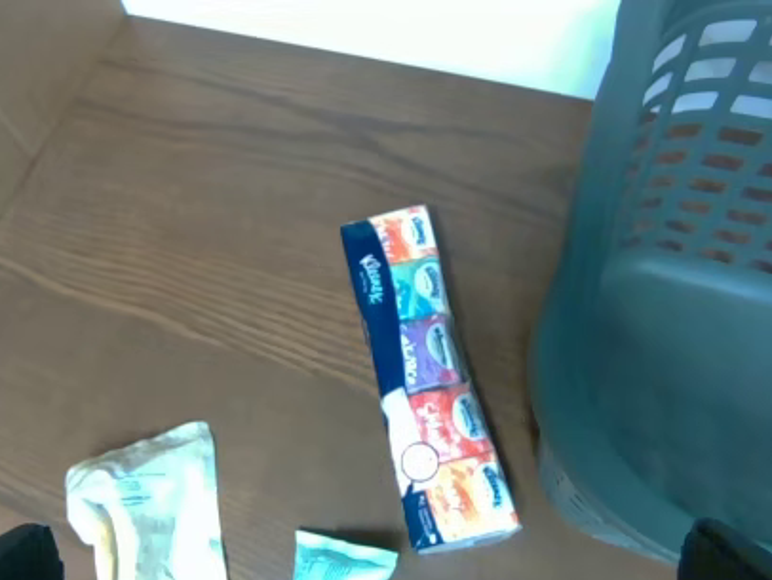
camera-to-pale packet at pixel (156, 542) distance (metres) ... 0.467
the tissue pack at pixel (432, 407) span (metres) ... 0.270
width across the tissue pack at pixel (432, 407) (metres) ... 0.065
the tissue pack at pixel (432, 407) z distance from camera (metres) ... 0.445
